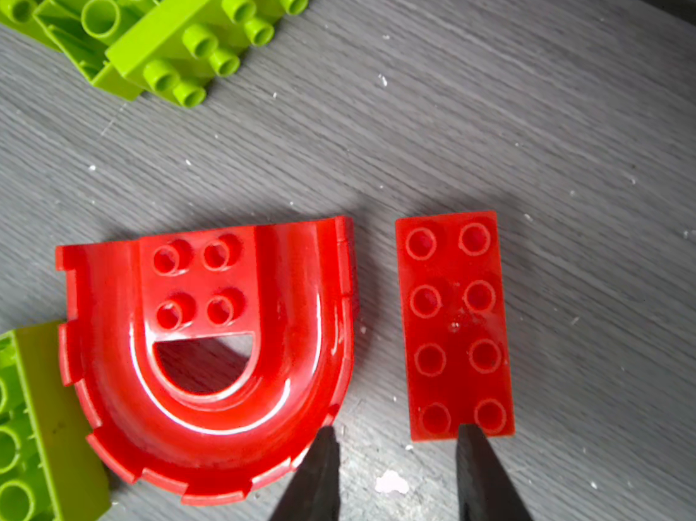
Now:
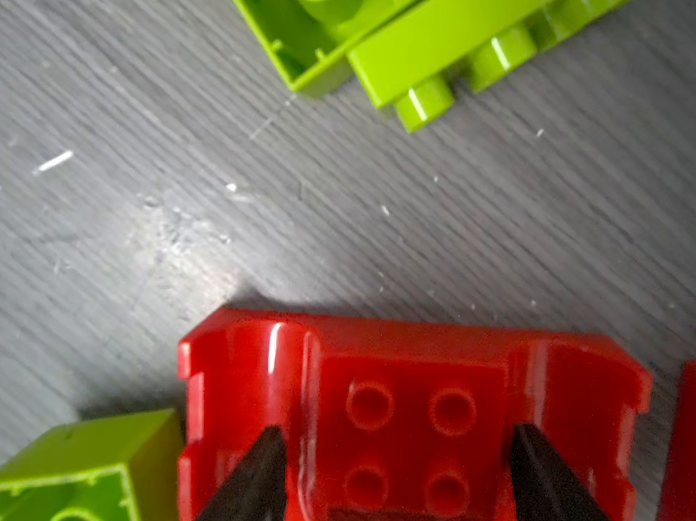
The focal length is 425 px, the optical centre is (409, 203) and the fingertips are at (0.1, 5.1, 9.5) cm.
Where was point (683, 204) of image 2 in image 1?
[372, 119]
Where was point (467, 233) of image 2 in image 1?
[241, 166]
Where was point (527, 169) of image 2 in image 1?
[271, 118]
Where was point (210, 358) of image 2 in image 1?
[75, 260]
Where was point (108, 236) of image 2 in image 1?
[19, 215]
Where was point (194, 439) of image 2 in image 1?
[71, 319]
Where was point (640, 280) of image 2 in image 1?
[356, 174]
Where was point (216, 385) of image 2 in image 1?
[82, 279]
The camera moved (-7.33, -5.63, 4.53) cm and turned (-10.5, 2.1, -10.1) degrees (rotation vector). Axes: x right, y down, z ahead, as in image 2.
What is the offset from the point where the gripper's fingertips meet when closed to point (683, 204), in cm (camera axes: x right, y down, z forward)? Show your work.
Same point in image 1: (372, 119)
Lens distortion: small
With the camera's turn undone = (372, 119) rotated by (10.5, -2.1, 10.1) degrees = (377, 27)
Disparity in x = 377 - 683 = -306 px
Pixels from centre = 377 - 409 = -32 px
Depth = (focal length * move right - pixels from centre * move ahead) / disparity = (425 * (-7.33) - (-32) * 4.53) / (-306) = (-3115.25 - (-144.96)) / (-306) = -2970.29 / (-306) = 9.7 cm
Right of the camera = (x - centre x) * depth / focal length = (683 - 409) * 9.7 / 425 = 6.3 cm
Down from the camera = (y - centre y) * depth / focal length = (204 - 203) * 9.7 / 425 = 0.0 cm
Offset = (right, down, depth) - fingertips = (6.3, 0.0, 9.7) - (0.1, 5.1, 9.5) = (6.2, -5.1, 0.2) cm
If I closed now, would that point be between the fingertips? no
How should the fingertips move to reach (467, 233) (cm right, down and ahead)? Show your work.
Same point in image 1: (241, 166)
Lens distortion: small
With the camera's turn undone = (241, 166) rotated by (10.5, -2.1, 10.1) degrees = (232, 52)
Disparity in x = 232 - 467 = -235 px
Pixels from centre = 232 - 409 = -177 px
Depth = (focal length * move right - pixels from centre * move ahead) / disparity = (425 * (-7.33) - (-177) * 4.53) / (-235) = (-3115.25 - (-801.81)) / (-235) = -2313.44 / (-235) = 9.8 cm
Right of the camera = (x - centre x) * depth / focal length = (467 - 409) * 9.8 / 425 = 1.3 cm
Down from the camera = (y - centre y) * depth / focal length = (233 - 203) * 9.8 / 425 = 0.7 cm
Offset = (right, down, depth) - fingertips = (1.3, 0.7, 9.8) - (0.1, 5.1, 9.5) = (1.2, -4.4, 0.3) cm
If I closed now, would that point be between the fingertips? no
